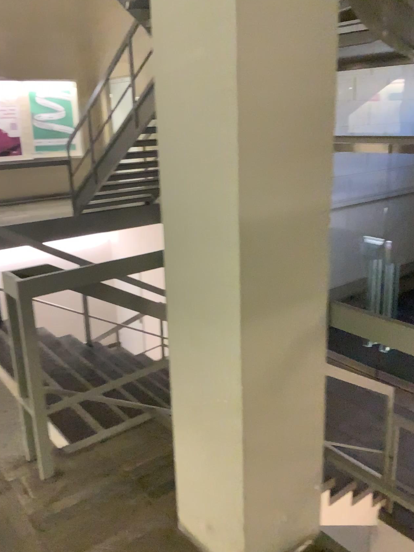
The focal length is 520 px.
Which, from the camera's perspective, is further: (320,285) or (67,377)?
(67,377)

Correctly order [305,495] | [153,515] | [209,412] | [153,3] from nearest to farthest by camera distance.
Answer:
[153,3], [209,412], [305,495], [153,515]

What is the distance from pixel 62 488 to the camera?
221 centimetres

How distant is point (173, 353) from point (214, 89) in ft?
2.77

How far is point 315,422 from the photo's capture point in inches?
69.1

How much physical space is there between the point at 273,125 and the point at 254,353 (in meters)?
0.64

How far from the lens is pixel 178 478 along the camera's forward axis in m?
1.84

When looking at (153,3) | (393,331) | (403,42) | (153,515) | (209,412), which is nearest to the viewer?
(153,3)

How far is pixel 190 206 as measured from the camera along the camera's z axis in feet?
4.95

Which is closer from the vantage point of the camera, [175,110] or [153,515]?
[175,110]

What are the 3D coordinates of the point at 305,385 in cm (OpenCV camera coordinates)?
(31, 35, 168)

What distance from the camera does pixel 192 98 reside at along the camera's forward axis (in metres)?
1.40

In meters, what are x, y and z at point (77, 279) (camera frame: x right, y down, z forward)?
(-0.54, 0.02, 2.16)

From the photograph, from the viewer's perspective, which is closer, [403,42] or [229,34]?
[229,34]

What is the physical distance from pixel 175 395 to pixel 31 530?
83cm

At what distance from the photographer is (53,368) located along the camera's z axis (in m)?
4.01

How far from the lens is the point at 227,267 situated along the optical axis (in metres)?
1.45

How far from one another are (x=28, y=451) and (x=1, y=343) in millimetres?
1825

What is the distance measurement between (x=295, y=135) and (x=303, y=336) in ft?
2.00

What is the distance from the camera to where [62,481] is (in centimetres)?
225

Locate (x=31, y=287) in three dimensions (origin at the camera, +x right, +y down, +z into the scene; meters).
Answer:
(-0.71, 0.05, 2.09)

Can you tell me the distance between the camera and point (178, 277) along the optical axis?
5.34 ft

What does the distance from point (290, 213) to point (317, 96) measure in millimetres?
327
